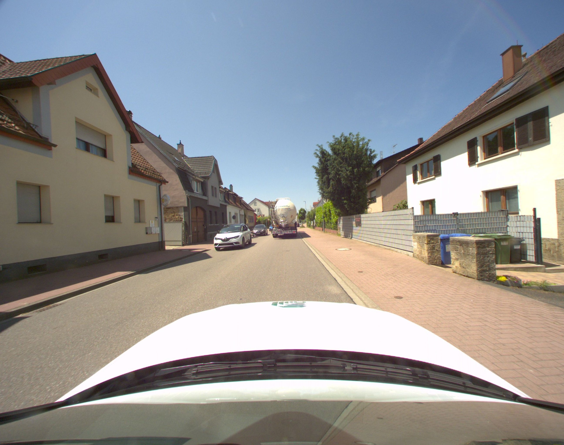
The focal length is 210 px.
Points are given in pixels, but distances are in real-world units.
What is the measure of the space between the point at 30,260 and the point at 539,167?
60.2ft

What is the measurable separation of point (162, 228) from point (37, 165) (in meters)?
7.27

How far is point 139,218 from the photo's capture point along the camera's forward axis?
40.9 feet

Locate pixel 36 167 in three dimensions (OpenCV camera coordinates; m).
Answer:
(-8.48, -1.82, 7.18)

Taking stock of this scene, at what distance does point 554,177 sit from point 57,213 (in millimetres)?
18165

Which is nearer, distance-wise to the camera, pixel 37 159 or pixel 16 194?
pixel 16 194

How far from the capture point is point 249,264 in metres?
7.74

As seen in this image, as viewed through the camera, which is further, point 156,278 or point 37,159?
point 37,159

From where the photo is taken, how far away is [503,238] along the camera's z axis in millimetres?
7542

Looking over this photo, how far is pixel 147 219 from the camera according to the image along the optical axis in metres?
12.7

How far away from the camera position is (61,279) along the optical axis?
256 inches

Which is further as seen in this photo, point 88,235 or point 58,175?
point 88,235

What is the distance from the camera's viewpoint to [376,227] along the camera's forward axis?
1107cm

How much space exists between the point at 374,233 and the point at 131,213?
13.2 meters

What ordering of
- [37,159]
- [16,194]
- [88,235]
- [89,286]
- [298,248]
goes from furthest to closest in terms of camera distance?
[298,248]
[88,235]
[37,159]
[16,194]
[89,286]

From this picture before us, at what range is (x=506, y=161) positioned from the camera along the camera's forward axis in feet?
30.4

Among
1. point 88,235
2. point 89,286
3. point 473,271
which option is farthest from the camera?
point 88,235

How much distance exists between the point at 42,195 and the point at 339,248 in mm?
12084

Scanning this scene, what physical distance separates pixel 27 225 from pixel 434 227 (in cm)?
1433

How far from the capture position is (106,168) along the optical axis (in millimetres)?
9987

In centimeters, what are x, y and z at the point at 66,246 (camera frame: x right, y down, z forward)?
(-834, 93, 802)

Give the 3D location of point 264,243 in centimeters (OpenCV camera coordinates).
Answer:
(-160, 167, 1585)

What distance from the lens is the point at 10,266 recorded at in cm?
639
